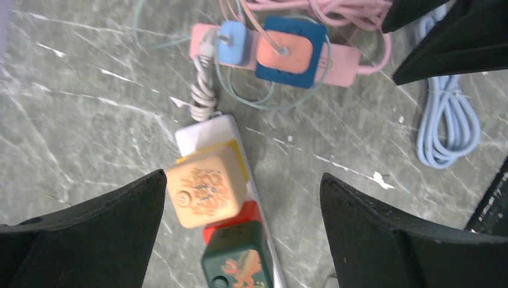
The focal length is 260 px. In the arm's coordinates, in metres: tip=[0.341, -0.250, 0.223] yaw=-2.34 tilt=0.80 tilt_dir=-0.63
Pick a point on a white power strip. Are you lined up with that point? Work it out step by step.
White power strip: at (214, 131)
Spot straight below the gripper: (271, 144)
Gap right in the picture: about -0.071 m
Gap up in the picture: about 0.017 m
Picture right, in the arm's axes = (cos(yaw), sin(yaw)) = (cos(-2.34), sin(-2.34)) = (-0.696, -0.718)
Picture up, in the arm's axes = (-sin(yaw), cos(yaw)) = (0.718, -0.696)
Move = gap right * picture right + gap up * picture up = -0.071 * (-0.696, -0.718) + 0.017 * (0.718, -0.696) = (0.062, 0.039) m
Goal = tip + move = (0.341, -0.250) + (0.062, 0.039) = (0.403, -0.211) m
Distance to move = sqrt(0.062^2 + 0.039^2) = 0.073 m
Lined up (within 0.02 m)? 0.073 >= 0.02, so no
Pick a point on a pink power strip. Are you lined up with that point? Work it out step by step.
Pink power strip: at (344, 63)
Spot straight below the gripper: (271, 144)
Gap right in the picture: about 0.085 m
Gap up in the picture: about 0.098 m
Picture right, in the arm's axes = (cos(yaw), sin(yaw)) = (cos(-2.34), sin(-2.34)) = (-0.696, -0.718)
Picture up, in the arm's axes = (-sin(yaw), cos(yaw)) = (0.718, -0.696)
Move = gap right * picture right + gap up * picture up = 0.085 * (-0.696, -0.718) + 0.098 * (0.718, -0.696) = (0.011, -0.129) m
Goal = tip + move = (0.341, -0.250) + (0.011, -0.129) = (0.352, -0.379) m
Distance to move = sqrt(0.011^2 + (-0.129)^2) = 0.129 m
Lined up (within 0.02 m)? 0.129 >= 0.02, so no
